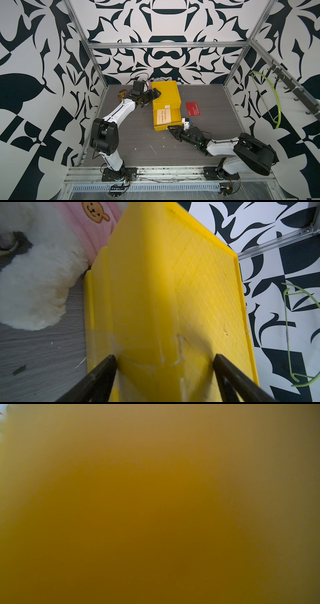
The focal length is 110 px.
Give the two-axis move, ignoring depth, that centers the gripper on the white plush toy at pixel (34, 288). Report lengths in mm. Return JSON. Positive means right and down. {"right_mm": -151, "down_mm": -38}
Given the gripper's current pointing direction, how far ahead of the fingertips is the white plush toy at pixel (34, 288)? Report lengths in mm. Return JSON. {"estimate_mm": 59}
